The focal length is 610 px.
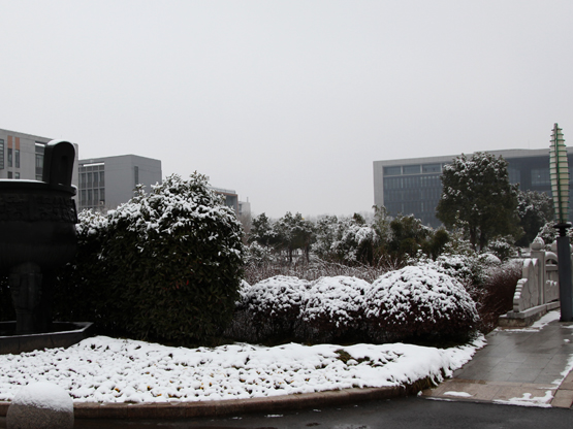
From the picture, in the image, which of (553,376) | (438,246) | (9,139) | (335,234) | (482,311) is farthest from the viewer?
(9,139)

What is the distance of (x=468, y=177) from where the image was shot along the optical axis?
4295cm

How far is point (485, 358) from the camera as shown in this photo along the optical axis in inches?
334

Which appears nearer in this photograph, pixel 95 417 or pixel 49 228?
pixel 95 417

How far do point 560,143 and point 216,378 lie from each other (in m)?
9.18

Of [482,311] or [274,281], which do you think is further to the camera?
[482,311]

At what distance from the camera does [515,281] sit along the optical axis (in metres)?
16.4

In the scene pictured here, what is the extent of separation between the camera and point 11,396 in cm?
582

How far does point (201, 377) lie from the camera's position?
647cm

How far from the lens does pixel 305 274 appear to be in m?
15.5

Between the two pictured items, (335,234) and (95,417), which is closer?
(95,417)

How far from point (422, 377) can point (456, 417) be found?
1.06 metres

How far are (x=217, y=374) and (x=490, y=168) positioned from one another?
38716mm

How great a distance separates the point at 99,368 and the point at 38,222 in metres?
2.20

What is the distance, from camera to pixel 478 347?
935 centimetres

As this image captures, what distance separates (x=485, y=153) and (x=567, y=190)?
3367 cm

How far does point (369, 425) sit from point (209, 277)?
331cm

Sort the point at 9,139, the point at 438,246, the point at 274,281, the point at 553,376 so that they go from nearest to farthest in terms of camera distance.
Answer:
the point at 553,376
the point at 274,281
the point at 438,246
the point at 9,139

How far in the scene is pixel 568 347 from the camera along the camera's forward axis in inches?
365

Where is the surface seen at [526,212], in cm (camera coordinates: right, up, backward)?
(2552, 16, -6950)

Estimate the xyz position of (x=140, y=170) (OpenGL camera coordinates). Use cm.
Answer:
(-1879, 565, -7732)

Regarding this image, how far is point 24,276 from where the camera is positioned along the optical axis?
7642 mm

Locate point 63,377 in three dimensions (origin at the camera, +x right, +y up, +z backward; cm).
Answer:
(-243, -179, -645)
